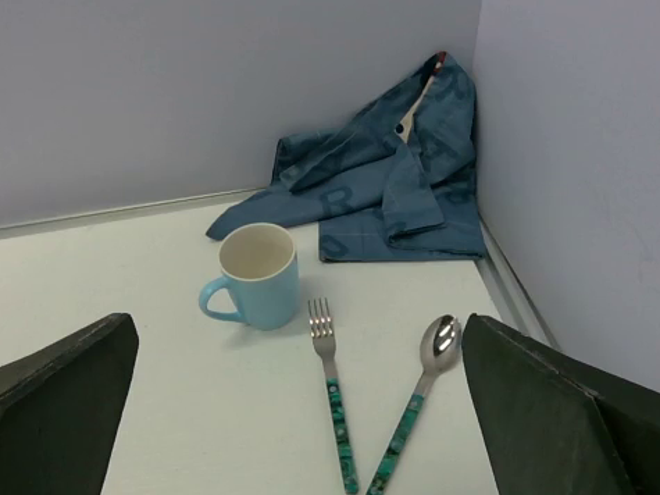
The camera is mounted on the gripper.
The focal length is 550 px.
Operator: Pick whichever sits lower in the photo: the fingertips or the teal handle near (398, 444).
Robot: The teal handle near (398, 444).
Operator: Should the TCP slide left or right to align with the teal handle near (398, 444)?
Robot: Right.
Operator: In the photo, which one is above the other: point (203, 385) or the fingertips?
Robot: The fingertips.
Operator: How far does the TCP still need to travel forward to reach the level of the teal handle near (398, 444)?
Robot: 113 mm.
